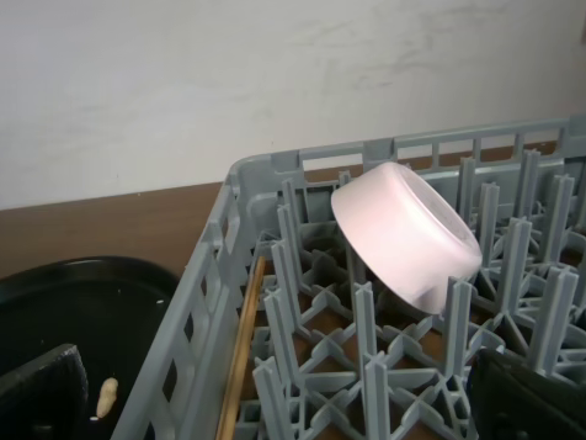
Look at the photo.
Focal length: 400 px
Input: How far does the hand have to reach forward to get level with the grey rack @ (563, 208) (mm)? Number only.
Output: 220
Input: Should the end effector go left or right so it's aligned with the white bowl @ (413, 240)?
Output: right
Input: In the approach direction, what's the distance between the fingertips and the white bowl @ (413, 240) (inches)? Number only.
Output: 6.1
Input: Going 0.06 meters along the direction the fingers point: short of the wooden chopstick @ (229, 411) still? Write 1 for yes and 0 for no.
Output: 1
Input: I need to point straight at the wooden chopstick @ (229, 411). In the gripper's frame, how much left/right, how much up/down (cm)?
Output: left by 2.6, down by 14.0
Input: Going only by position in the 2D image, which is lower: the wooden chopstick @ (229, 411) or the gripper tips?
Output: the wooden chopstick @ (229, 411)
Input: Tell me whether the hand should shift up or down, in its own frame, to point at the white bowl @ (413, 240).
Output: down
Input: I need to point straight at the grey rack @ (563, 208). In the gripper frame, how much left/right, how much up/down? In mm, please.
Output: right by 231, down by 51
